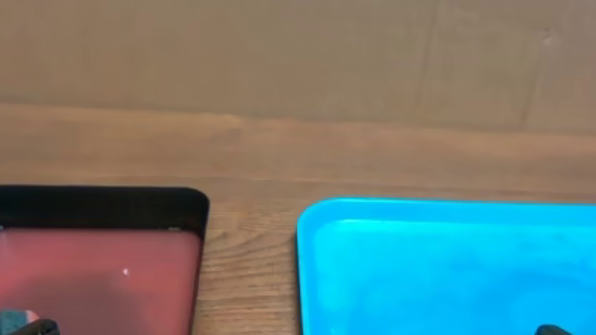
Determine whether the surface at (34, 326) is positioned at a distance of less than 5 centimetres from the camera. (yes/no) no
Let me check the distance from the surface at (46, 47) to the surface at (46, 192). 30.1 centimetres
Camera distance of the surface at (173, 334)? 29.4 centimetres
